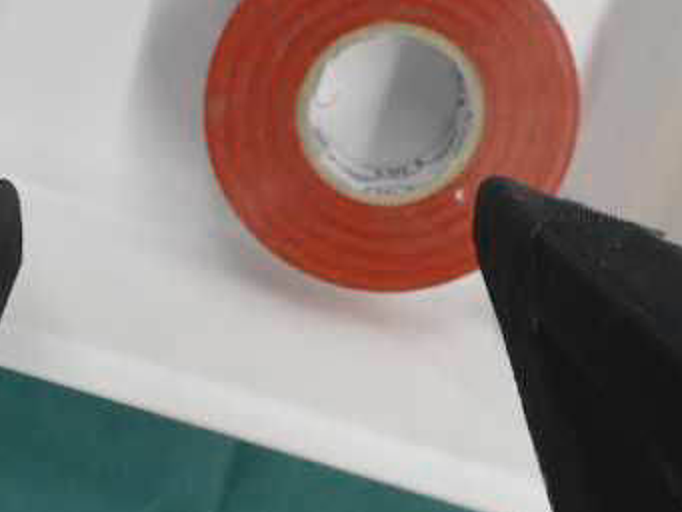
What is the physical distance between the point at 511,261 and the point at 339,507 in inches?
6.44

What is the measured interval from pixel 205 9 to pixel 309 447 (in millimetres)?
92

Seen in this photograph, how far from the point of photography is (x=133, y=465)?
0.957ft

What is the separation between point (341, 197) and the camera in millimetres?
255

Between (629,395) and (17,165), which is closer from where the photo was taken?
(629,395)

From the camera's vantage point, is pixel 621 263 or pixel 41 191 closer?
pixel 621 263

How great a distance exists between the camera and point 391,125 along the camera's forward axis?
27.1cm

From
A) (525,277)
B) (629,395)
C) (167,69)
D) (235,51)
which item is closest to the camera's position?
(629,395)

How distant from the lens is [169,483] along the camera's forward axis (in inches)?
11.54

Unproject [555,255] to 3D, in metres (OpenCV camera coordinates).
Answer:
(0.022, 0.000, 0.133)

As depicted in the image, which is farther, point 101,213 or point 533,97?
point 101,213

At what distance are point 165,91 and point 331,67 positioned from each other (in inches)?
1.40

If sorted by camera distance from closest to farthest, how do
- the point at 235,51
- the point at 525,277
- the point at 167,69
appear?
the point at 525,277 < the point at 235,51 < the point at 167,69

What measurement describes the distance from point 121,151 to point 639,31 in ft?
0.366

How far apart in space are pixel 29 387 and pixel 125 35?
0.083 metres

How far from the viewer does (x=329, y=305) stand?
0.913 ft

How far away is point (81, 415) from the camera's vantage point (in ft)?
0.944

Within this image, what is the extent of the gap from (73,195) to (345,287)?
2.49 inches

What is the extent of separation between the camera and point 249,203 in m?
0.255

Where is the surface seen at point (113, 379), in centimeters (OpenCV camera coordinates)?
(-4.4, 2.4, 24.5)

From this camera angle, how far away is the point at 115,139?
27.0 cm

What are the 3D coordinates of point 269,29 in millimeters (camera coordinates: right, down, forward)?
(-14, -44, 244)

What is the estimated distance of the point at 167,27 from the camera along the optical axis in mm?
263
